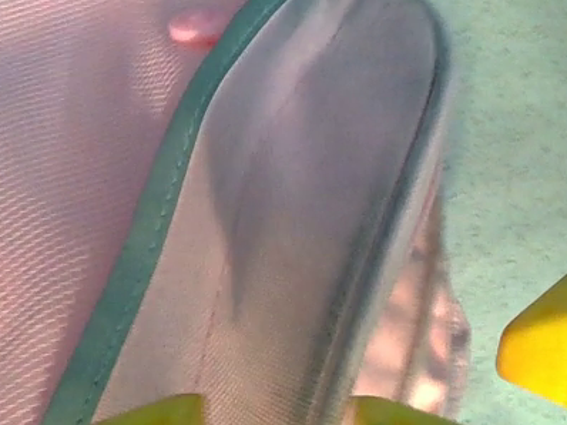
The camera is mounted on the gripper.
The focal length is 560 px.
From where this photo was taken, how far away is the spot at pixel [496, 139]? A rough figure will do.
approx. 42 centimeters

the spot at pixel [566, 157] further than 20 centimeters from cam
yes

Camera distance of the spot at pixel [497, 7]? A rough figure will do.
approx. 46 centimeters

